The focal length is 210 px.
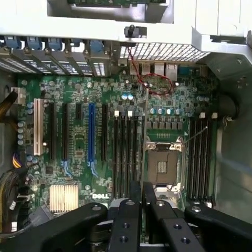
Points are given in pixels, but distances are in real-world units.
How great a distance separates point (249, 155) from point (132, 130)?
16.9 cm

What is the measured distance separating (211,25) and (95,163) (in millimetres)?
311

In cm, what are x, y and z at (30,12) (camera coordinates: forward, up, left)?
(33.0, 18.3, 15.5)

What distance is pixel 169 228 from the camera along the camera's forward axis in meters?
0.082

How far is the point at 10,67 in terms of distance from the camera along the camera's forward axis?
0.893 feet

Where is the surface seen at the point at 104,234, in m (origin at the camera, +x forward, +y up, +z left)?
(0.097, -0.051, 0.010)

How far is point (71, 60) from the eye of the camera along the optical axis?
0.795 ft

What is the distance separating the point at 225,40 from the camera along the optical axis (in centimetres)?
20.6

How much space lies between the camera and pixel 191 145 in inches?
13.64

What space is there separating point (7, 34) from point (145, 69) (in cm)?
19.6

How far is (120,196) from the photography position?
339 millimetres

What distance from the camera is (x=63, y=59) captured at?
9.45 inches

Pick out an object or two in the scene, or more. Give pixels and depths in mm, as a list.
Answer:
- motherboard (82,136): 332 mm

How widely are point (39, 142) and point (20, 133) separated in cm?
3.4

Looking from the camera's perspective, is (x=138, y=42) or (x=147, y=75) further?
(x=147, y=75)

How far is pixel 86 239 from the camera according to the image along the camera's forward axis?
0.096m

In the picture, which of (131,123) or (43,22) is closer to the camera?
(43,22)

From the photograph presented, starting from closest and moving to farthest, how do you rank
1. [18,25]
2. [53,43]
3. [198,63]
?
[18,25]
[53,43]
[198,63]
